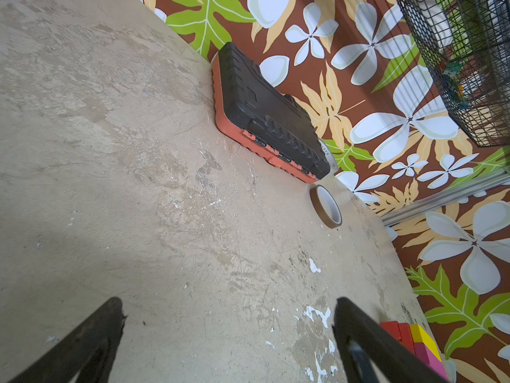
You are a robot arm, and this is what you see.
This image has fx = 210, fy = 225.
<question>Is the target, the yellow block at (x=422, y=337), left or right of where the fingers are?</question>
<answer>right</answer>
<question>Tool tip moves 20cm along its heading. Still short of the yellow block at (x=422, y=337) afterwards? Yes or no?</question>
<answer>No.</answer>
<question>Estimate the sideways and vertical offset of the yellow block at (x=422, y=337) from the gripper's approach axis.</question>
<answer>31.4cm to the right, then 26.5cm down.</answer>
